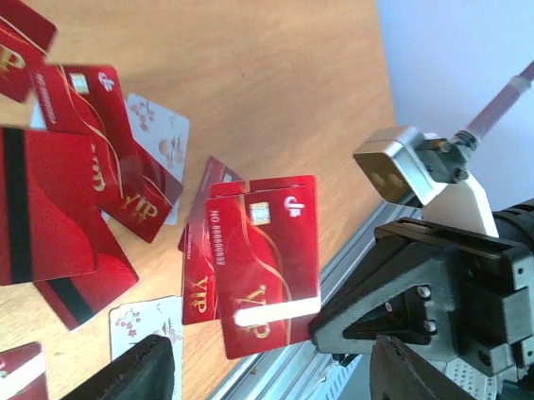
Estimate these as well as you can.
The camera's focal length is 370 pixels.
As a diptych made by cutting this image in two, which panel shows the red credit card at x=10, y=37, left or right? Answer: left
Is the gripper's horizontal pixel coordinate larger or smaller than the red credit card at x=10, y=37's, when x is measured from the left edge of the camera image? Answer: larger
